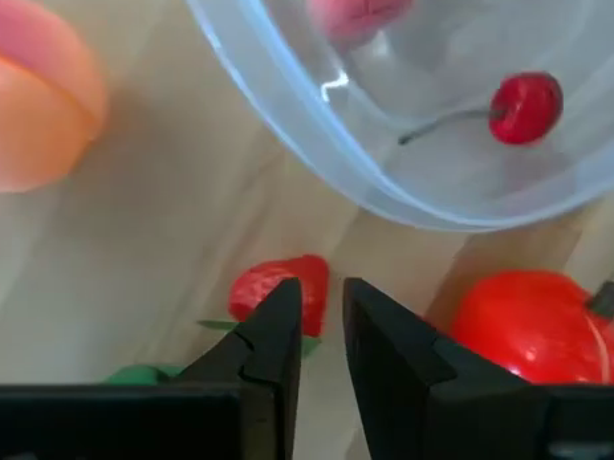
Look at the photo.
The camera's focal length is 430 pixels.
If the photo were rotated 90 degrees counterclockwise, would the small strawberry at (314, 280) appear above or below the cherry at (525, 108)? Below.
Which side of the small strawberry at (314, 280), left or right in the camera view, faces away from the cherry at (525, 108)? Left.
